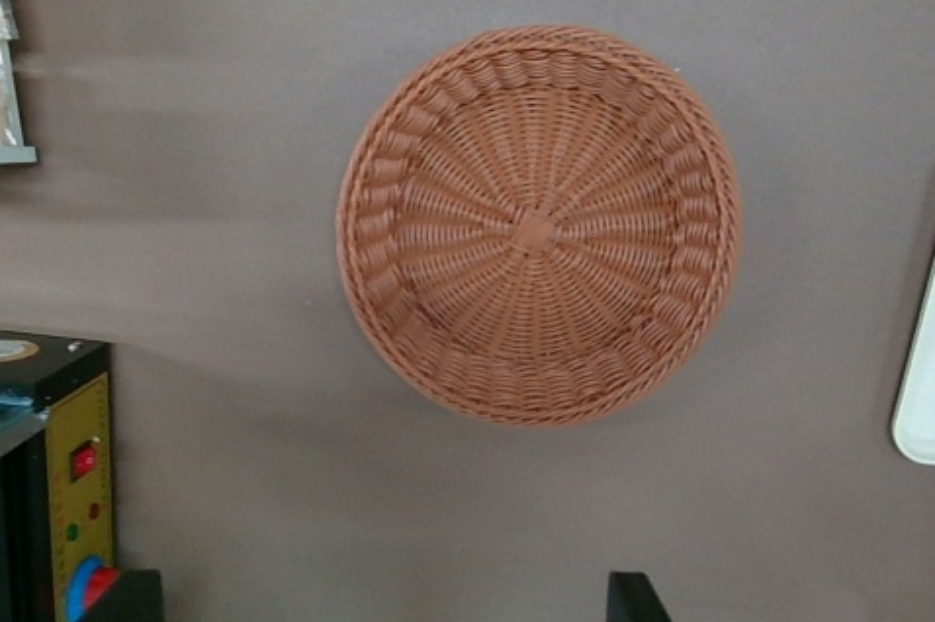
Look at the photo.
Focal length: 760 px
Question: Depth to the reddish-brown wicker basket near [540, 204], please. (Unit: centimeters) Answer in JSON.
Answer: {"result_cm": 58.9}

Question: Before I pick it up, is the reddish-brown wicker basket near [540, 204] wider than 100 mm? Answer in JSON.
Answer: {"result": true}

